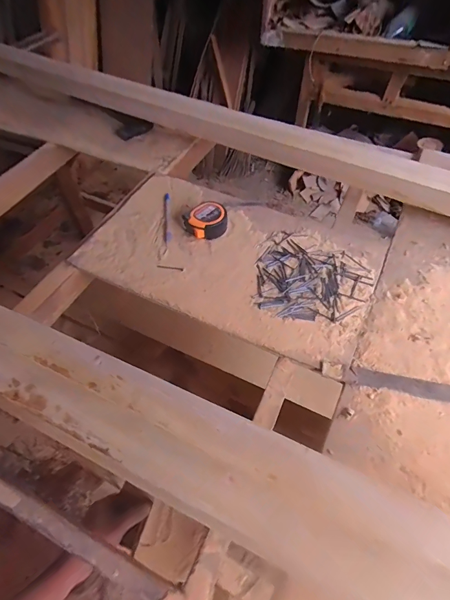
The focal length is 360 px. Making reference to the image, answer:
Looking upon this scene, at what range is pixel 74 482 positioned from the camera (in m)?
1.161

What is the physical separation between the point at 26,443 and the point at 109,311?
20.49 inches

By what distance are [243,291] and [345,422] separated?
0.254 m

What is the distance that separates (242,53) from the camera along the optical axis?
73.30 inches

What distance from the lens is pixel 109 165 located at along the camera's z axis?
2.049 meters

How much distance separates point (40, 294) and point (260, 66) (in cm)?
192.9

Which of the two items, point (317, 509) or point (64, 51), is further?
point (64, 51)

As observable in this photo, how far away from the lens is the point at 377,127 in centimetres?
195.6

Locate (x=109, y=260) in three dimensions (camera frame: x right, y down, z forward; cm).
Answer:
(-21.1, -7.3, 66.4)

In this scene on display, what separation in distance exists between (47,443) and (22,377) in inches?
39.74

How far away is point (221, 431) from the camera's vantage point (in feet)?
1.141

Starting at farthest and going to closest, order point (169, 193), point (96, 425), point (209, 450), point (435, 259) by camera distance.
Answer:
point (169, 193) → point (435, 259) → point (96, 425) → point (209, 450)

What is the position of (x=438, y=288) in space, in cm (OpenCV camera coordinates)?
(36.0, -1.9, 61.4)

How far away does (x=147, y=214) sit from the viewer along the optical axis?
0.727 metres

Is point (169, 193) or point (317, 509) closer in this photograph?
point (317, 509)

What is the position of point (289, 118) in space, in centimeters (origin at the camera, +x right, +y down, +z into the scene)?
(40.8, -114.0, 228.8)

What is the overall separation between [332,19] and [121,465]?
1827mm

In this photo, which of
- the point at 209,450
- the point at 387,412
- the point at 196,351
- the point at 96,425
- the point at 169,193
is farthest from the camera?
the point at 196,351

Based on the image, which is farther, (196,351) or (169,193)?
(196,351)

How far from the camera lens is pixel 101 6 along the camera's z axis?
195.7 cm

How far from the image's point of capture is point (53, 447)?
124.9 centimetres

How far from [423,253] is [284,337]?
32.0 centimetres

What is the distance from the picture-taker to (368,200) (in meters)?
1.923
